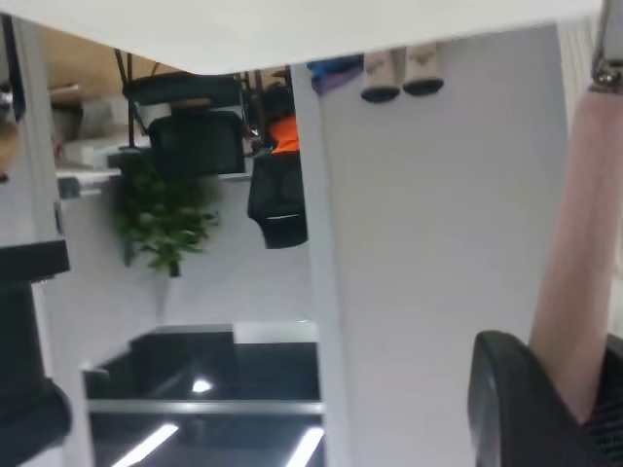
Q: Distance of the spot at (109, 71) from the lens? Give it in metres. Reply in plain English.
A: The z-distance from the camera to the spot at (109, 71) is 3.652 metres.
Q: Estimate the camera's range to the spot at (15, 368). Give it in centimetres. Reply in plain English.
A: Along the camera's viewing axis, the spot at (15, 368) is 45.4 centimetres out.
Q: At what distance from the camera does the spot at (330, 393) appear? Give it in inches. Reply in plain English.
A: The camera is separated from the spot at (330, 393) by 65.6 inches.
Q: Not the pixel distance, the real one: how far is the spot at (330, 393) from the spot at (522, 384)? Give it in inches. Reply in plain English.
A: distance from the spot at (330, 393) to the spot at (522, 384) is roughly 63.6 inches
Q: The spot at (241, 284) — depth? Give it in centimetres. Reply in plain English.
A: From the lens, the spot at (241, 284) is about 440.0 centimetres away.
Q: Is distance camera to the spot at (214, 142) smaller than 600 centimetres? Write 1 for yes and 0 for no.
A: 1
